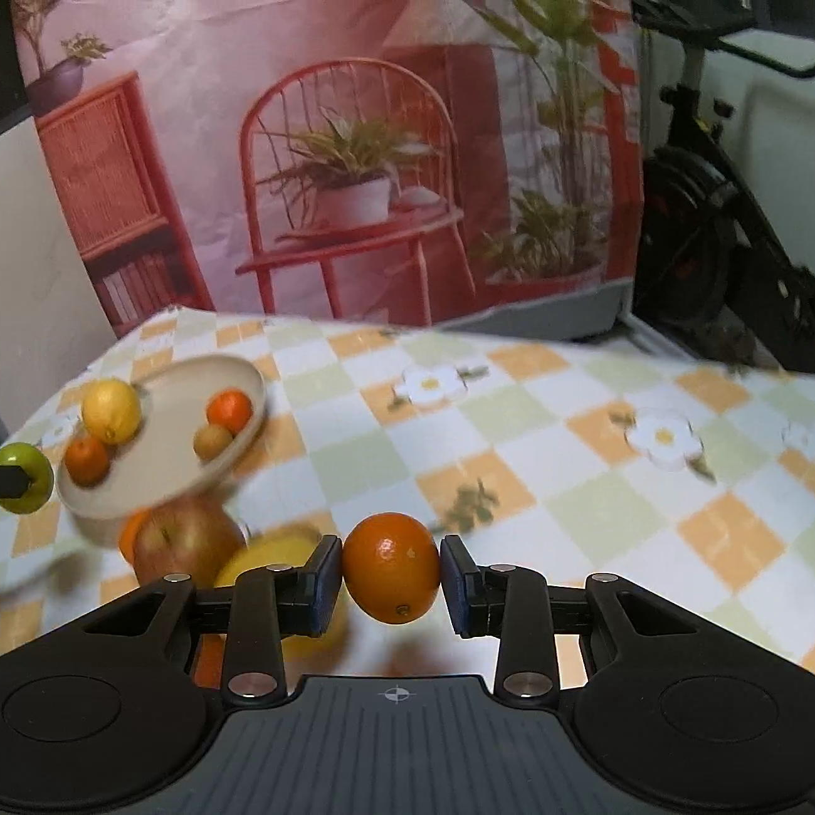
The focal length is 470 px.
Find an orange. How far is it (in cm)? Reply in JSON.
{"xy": [389, 553], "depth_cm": 13.5}
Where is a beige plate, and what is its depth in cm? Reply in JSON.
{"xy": [156, 468], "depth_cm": 33.6}
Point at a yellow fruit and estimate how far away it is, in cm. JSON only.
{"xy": [111, 405], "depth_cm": 34.3}
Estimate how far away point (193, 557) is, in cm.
20.5
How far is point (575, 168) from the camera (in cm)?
87.0
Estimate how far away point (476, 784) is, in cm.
4.0
